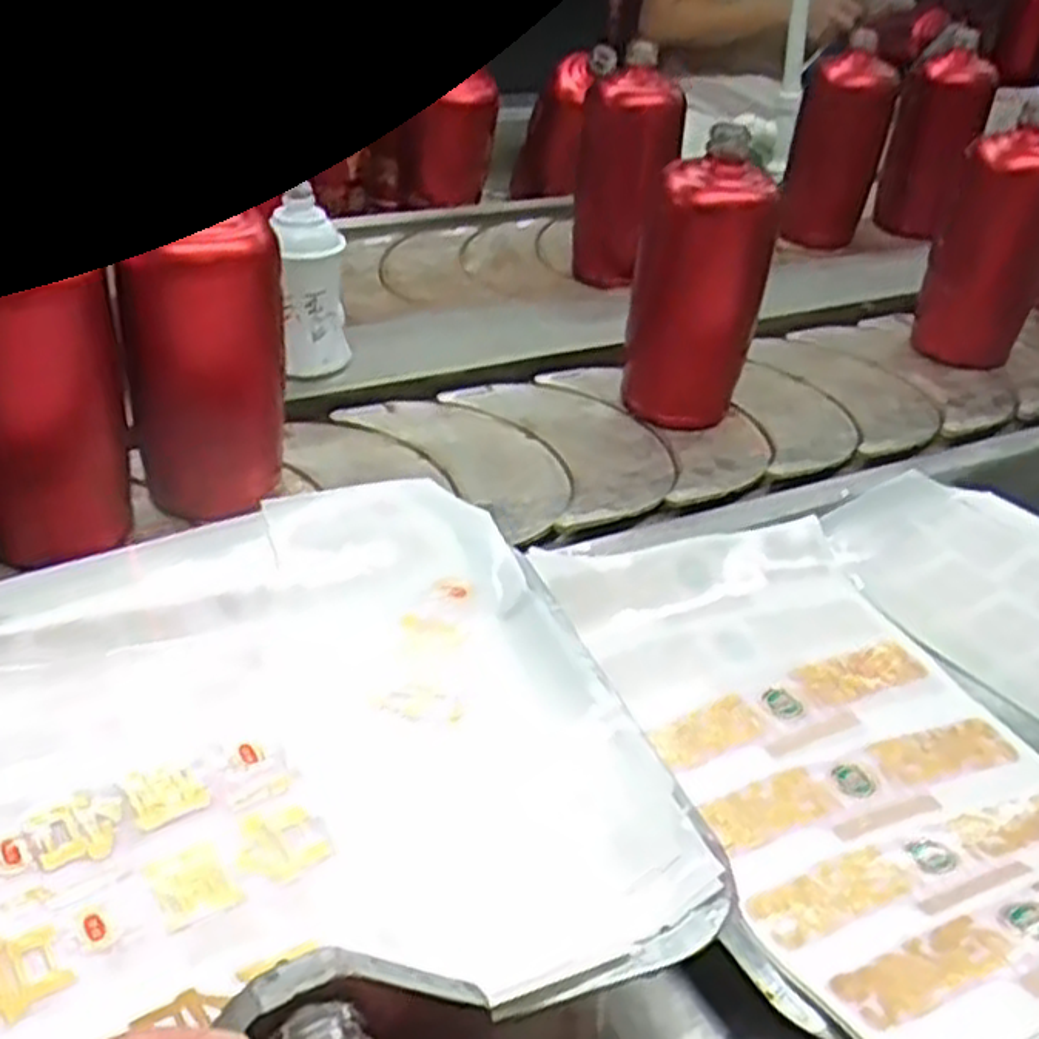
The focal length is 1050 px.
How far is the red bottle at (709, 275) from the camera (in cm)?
69.5
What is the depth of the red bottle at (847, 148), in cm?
105.5
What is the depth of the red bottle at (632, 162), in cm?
89.6
